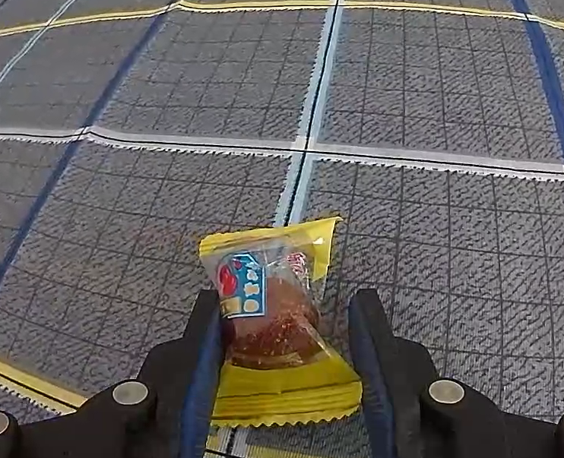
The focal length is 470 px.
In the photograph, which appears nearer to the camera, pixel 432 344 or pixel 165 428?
pixel 165 428

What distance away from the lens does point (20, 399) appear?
129 millimetres

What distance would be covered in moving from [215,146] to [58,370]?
4.03 inches

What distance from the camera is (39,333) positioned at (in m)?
0.143

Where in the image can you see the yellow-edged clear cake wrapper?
(277,322)

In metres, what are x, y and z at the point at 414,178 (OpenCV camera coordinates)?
(0.046, -0.017, 0.158)

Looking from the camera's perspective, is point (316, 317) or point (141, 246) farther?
point (141, 246)

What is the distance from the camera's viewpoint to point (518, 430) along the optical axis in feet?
0.235

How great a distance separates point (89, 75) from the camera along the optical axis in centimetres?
22.9

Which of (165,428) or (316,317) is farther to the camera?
(316,317)

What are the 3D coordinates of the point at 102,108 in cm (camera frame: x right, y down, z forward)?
(-8.7, -5.6, 20.8)

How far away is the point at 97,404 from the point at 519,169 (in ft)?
0.493

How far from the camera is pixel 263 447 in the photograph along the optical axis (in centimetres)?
11.4

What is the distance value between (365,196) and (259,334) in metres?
0.068

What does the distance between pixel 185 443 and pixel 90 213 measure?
11.9cm

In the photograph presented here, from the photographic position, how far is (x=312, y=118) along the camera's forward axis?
182mm

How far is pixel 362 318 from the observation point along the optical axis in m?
0.106

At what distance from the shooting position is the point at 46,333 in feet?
0.468
